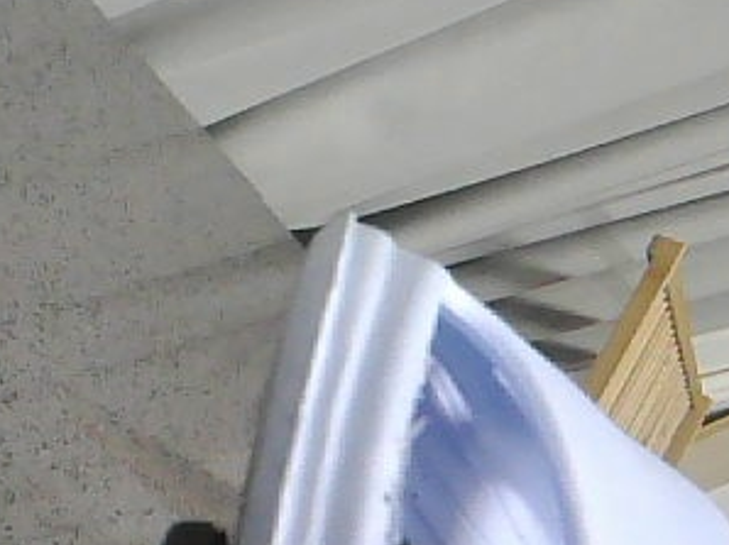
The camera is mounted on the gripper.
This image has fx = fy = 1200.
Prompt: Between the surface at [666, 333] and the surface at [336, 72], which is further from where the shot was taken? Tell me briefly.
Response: The surface at [666, 333], by depth.

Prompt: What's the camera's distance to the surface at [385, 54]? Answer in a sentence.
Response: It's 31.5 inches away.

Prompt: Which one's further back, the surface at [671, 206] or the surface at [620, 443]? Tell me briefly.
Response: Farther: the surface at [671, 206]

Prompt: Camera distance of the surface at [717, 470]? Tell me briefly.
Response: About 68.8 inches from the camera.

